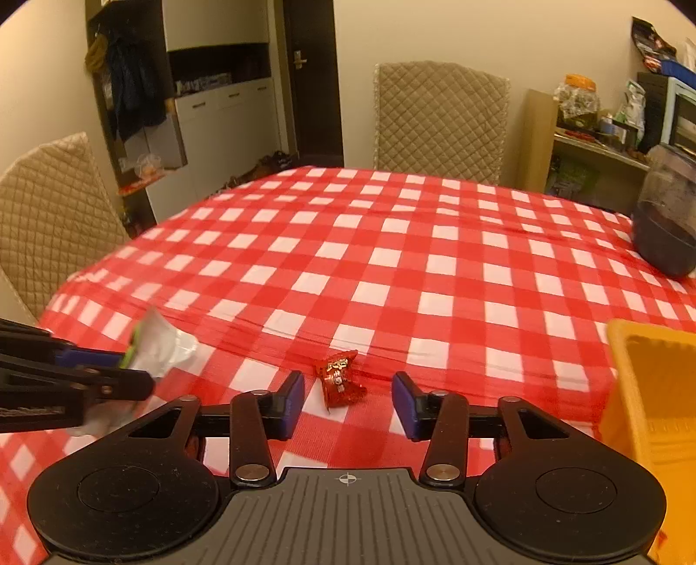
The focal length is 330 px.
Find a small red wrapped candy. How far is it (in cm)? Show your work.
Position in the image: (342, 378)
Edges: (334, 355), (346, 406)
Size in the image = sqrt((346 - 334)**2 + (406 - 355)**2) = 52 px
Actual size ~ 3.3 cm
Depth = focal length * actual size / size in the image = 330 * 3.3 / 52 = 20.9 cm
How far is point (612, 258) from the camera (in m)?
0.289
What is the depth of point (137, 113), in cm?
148.6
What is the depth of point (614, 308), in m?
0.232
